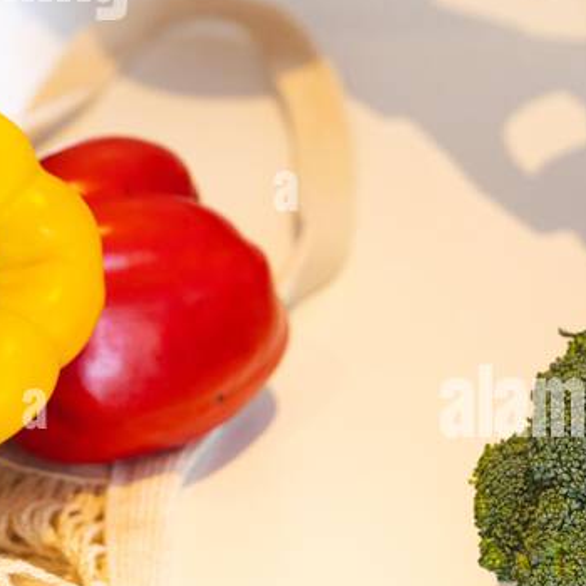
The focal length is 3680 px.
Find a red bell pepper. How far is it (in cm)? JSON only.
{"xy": [159, 312], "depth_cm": 92.7}
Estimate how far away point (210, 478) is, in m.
0.95
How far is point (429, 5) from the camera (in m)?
1.18
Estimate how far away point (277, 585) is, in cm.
91.5
